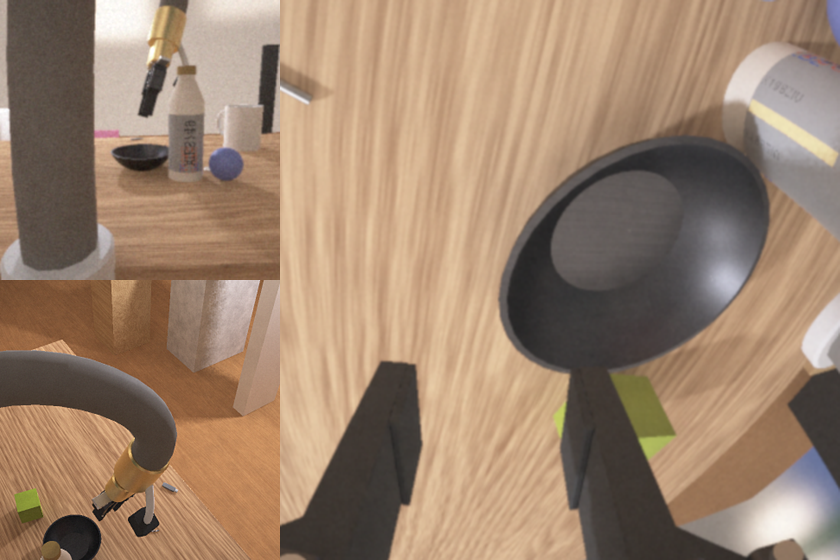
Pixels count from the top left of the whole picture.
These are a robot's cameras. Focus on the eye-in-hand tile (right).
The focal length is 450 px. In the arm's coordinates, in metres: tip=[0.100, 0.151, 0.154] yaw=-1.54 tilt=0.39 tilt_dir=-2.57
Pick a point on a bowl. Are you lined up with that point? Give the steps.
Bowl: at (634, 254)
Where the gripper would land: (448, 200)
Error right in the picture ~ 0.081 m
Error up in the picture ~ -0.034 m
Picture right, in the arm's axes = (cos(yaw), sin(yaw)) = (cos(-1.54), sin(-1.54)) = (0.031, -1.000)
Picture up, in the arm's axes = (-sin(yaw), cos(yaw)) = (1.000, 0.031)
Move = error right * picture right + error up * picture up = 0.081 * (0.031, -1.000) + (-0.034) * (1.000, 0.031) = (-0.031, -0.082) m
Goal = tip + move = (0.100, 0.151) + (-0.031, -0.082) = (0.069, 0.069) m
Distance to move = sqrt((-0.031)**2 + (-0.082)**2) = 0.088 m
Lined up (within 0.02 m)? 0.088 >= 0.02, so no
